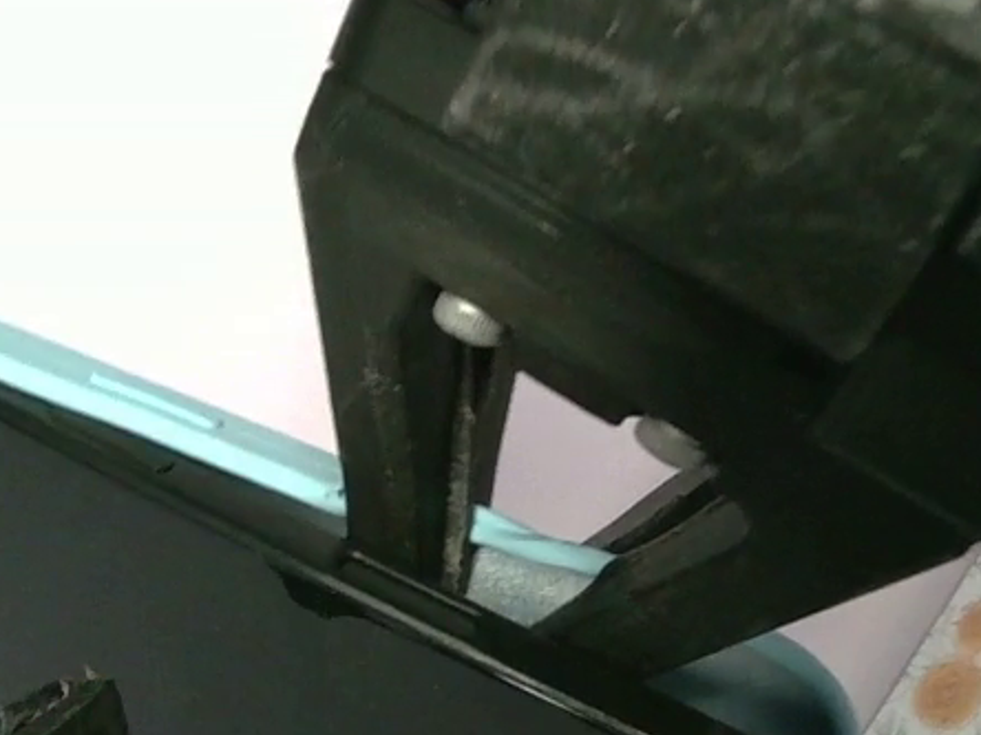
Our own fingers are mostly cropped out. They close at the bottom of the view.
Input: Looking at this photo, what's the depth of the phone case @ (x=763, y=674)? Tell me briefly.
Output: It's about 10.5 centimetres away.
Input: Which side would I find the phone case @ (x=763, y=674) on relative to my fingers, left or right? Tell me briefly.
Output: right
